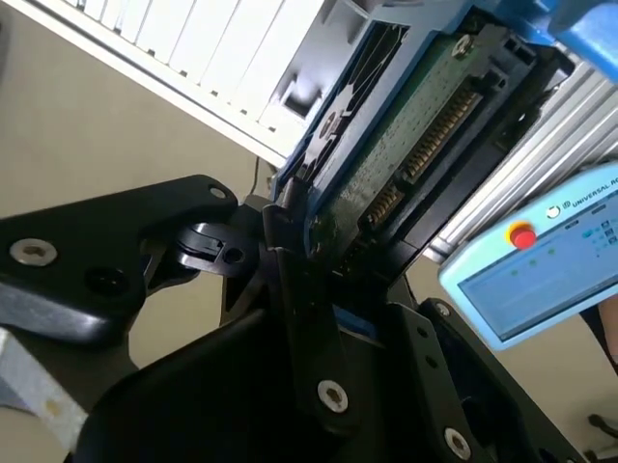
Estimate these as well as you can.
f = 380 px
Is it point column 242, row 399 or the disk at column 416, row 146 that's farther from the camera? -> disk at column 416, row 146
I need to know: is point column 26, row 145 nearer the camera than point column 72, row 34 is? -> no
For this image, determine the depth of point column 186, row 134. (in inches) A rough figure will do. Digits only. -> 52
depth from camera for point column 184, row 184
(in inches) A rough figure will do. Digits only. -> 4
